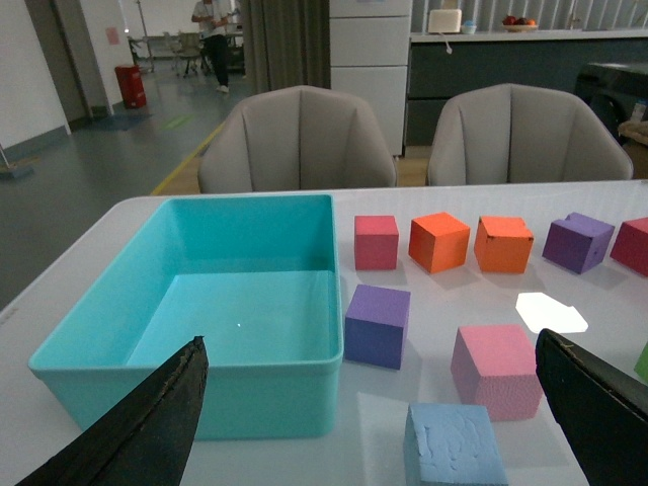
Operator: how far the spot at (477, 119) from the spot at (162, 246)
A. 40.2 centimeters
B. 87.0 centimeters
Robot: B.
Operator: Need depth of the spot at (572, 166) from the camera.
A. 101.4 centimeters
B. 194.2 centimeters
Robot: A.
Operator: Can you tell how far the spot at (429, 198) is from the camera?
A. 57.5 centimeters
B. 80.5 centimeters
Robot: B.
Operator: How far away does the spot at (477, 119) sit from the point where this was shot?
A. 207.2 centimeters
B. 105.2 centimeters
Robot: B.
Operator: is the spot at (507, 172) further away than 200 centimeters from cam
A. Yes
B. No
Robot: B.
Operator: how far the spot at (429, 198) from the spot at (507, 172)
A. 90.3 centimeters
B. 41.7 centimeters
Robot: B.
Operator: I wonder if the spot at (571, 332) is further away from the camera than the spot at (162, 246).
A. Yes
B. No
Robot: B.
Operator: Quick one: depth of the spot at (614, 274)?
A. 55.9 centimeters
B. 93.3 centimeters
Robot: A.
